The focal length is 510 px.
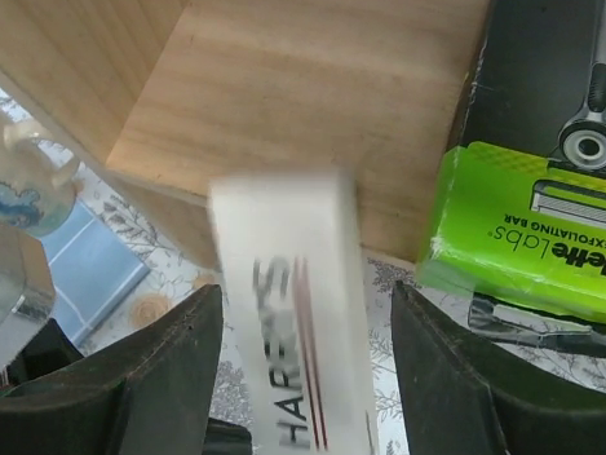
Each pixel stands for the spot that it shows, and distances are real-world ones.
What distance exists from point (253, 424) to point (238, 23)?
0.309 metres

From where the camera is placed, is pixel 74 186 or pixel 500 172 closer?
pixel 500 172

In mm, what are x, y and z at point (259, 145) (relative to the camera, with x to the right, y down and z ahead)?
(-23, -42, 263)

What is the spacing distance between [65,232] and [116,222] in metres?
0.050

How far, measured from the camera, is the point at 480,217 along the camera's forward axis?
0.186 meters

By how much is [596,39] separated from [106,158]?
9.28 inches

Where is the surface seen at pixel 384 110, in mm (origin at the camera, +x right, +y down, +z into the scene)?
(42, -61, 263)

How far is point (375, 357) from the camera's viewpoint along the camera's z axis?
430 millimetres

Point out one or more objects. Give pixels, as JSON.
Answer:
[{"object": "white razor box", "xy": [291, 330]}]

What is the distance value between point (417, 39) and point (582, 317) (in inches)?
6.61

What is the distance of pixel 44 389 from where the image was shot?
7.4cm

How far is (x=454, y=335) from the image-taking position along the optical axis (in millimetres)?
101

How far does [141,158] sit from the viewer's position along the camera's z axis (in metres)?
0.268

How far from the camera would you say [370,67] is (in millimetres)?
273

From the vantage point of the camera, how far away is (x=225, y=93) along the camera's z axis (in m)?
0.276

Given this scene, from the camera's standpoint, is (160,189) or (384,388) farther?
(384,388)

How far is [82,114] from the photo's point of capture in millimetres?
240
